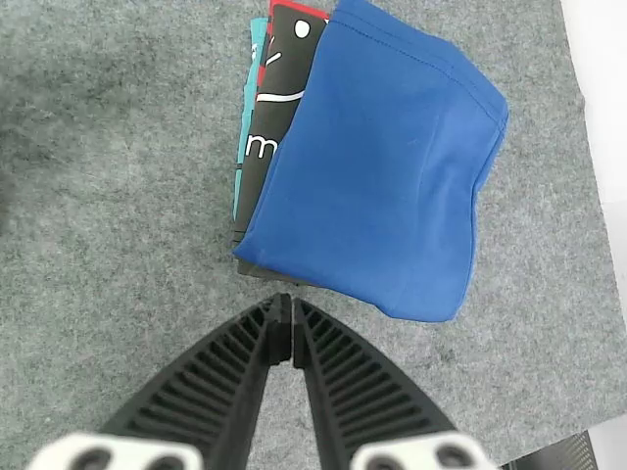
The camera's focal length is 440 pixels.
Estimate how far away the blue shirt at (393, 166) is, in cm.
26.8
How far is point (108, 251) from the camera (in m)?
0.286
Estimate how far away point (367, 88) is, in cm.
26.6
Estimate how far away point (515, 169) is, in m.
0.392
